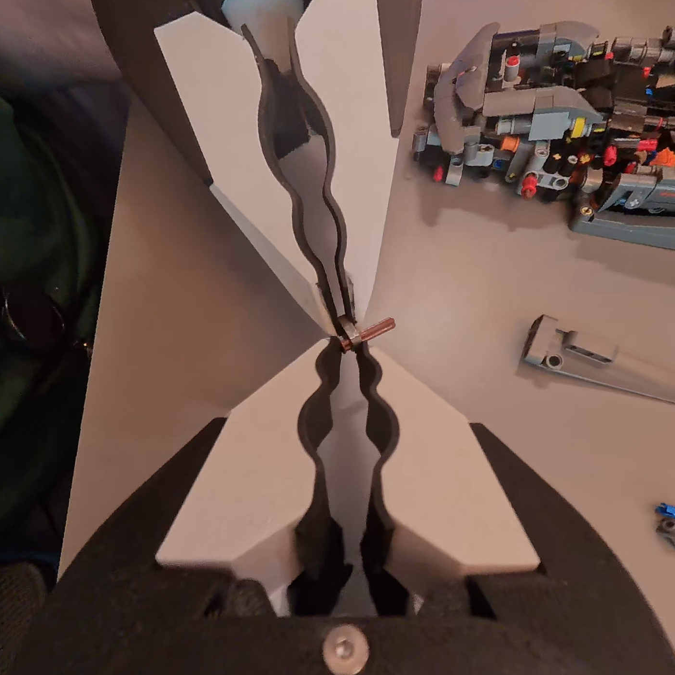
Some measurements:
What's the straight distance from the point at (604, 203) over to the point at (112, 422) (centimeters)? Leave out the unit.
26.3

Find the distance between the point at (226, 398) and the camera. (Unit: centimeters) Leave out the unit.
17.8

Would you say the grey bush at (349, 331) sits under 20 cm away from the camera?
yes

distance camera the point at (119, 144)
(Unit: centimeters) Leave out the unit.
30.5

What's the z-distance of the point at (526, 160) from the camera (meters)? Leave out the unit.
0.223

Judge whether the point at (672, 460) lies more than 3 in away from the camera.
yes

